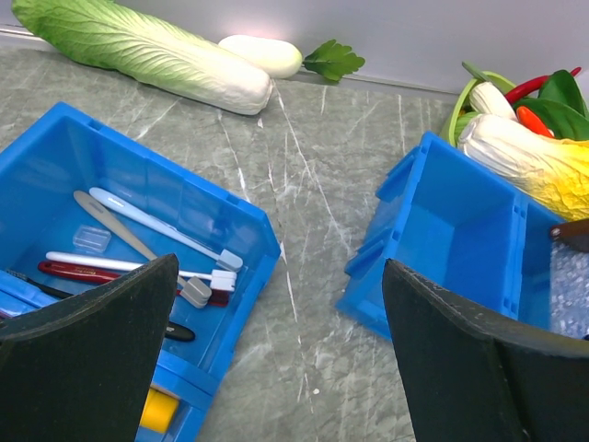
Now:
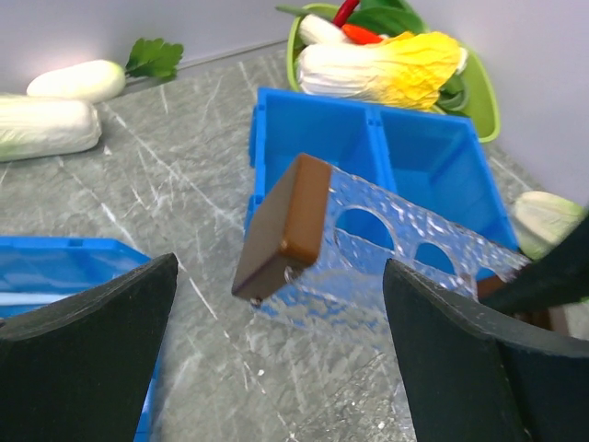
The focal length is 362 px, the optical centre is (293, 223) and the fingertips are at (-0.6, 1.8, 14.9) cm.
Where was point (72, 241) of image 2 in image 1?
[230, 197]
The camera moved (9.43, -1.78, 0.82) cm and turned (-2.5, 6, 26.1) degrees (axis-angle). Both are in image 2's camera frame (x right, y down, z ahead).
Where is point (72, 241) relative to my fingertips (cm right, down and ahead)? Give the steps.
In image 1: (230, 197)
Lens distortion: small
With the camera's turn undone = (230, 197) rotated by (2.5, -6, -26.1) degrees = (182, 221)
Disparity in x = 182 - 72 = 110 px
Pixels from centre = 182 - 293 = -111 px
Depth = (focal length · move right - pixels from centre · move ahead) / disparity = (362 · 9.43 - (-111) · 0.82) / 110 = (3413.66 - (-91.02)) / 110 = 3504.68 / 110 = 31.9 cm
Right of the camera ≈ -19.8 cm
Down from the camera ≈ 1.6 cm
Offset = (right, down, depth) - fingertips = (-19.8, 1.6, 31.9) - (-0.6, 1.8, 14.9) = (-19.2, -0.2, 17.0) cm
If I closed now, would that point be between the fingertips? no
